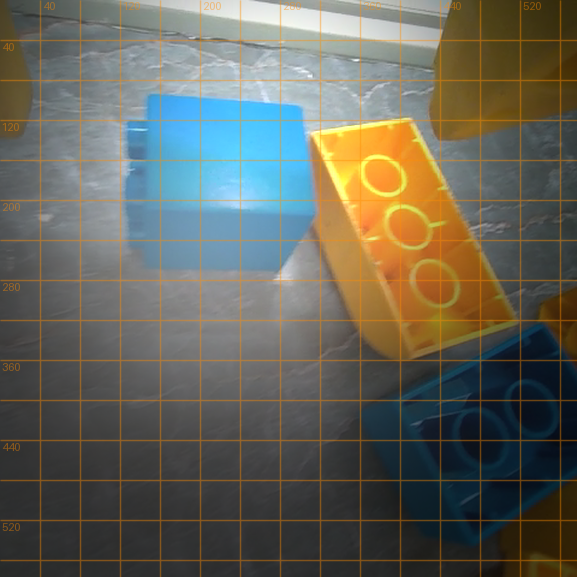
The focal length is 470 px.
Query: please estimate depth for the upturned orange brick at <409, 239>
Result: 4.8 in
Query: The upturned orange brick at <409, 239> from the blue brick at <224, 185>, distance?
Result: 2.1 in
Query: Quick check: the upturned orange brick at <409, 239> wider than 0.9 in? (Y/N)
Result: Y
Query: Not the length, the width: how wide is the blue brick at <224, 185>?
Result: 1.7 in
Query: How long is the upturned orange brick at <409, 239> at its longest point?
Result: 2.5 in
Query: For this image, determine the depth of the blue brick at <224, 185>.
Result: 4.1 in
